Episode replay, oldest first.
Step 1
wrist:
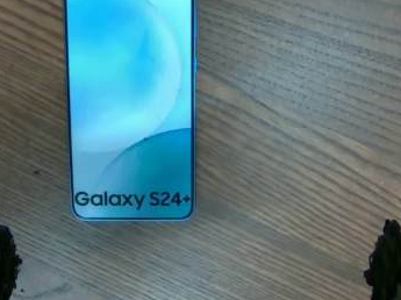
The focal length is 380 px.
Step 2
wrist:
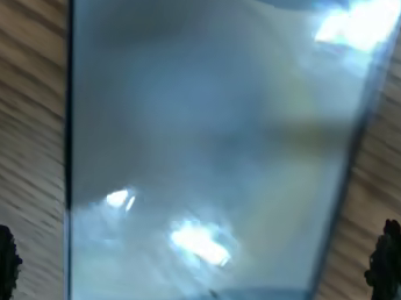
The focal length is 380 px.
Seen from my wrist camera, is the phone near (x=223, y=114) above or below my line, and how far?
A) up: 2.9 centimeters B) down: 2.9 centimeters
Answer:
A) up: 2.9 centimeters
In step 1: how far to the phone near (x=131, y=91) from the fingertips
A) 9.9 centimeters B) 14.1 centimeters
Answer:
B) 14.1 centimeters
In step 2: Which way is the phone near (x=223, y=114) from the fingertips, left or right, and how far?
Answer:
Right: 0.7 centimeters
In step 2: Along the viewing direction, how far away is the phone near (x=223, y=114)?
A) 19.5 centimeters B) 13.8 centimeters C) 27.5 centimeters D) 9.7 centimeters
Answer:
D) 9.7 centimeters
